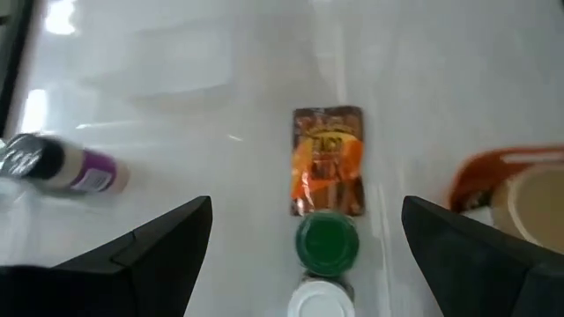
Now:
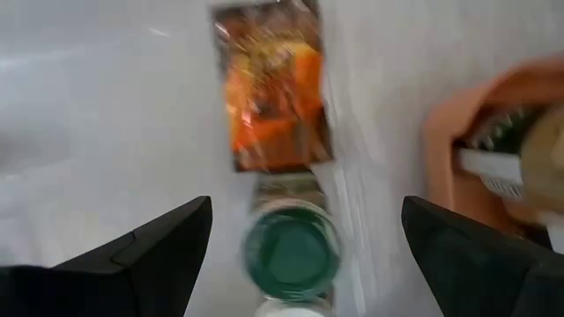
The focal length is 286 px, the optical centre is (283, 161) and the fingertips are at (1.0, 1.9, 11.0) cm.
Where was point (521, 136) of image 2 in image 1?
[492, 195]
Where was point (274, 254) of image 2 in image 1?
[313, 244]
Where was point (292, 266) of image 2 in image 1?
[325, 252]
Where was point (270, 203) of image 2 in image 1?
[311, 215]
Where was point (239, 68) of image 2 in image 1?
[305, 146]
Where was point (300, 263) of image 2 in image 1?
[330, 251]
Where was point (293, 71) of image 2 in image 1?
[342, 151]
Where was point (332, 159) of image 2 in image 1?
[364, 214]
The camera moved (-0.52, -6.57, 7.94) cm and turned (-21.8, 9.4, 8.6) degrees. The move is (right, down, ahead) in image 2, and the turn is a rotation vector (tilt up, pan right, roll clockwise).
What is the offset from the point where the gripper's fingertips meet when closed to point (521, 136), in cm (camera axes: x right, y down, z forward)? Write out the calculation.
In image 1: (492, 195)
Lens distortion: small
Corrected for the turn = (492, 195) rotated by (21.8, -9.4, -8.6) degrees = (429, 59)
Shift in x = 429 - 521 = -92 px
Pixels from centre = 429 - 283 = 146 px
Depth = (focal length * move right - pixels from centre * move ahead) / shift = (286 * (-0.52) - 146 * 7.94) / (-92) = (-148.72 - 1159.24) / (-92) = -1307.96 / (-92) = 14.2 cm
Right of the camera: about 12.0 cm
Down from the camera: about -1.3 cm
From the fingertips = (right, down, depth) - fingertips = (12.0, -1.3, 14.2) - (1.0, 1.9, 11.0) = (11.0, -3.2, 3.2) cm
Would closing now pinch that exact spot? no
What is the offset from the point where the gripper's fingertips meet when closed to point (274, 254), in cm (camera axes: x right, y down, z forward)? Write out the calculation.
In image 1: (313, 244)
Lens distortion: small
Corrected for the turn = (313, 244) rotated by (21.8, -9.4, -8.6) degrees = (269, 131)
Shift in y = 131 - 254 = -123 px
Pixels from centre = 131 - 161 = -30 px
Depth = (focal length * move down - pixels from centre * move ahead) / shift = (286 * (-6.57) - (-30) * 7.94) / (-123) = (-1879.02 - (-238.2)) / (-123) = -1640.82 / (-123) = 13.3 cm
Right of the camera = (x - centre x) * depth / focal length = (274 - 283) * 13.3 / 286 = -0.4 cm
Down from the camera = (y - centre y) * depth / focal length = (254 - 161) * 13.3 / 286 = 4.3 cm
From the fingertips = (right, down, depth) - fingertips = (-0.4, 4.3, 13.3) - (1.0, 1.9, 11.0) = (-1.4, 2.4, 2.3) cm
Would closing now pinch that exact spot? no
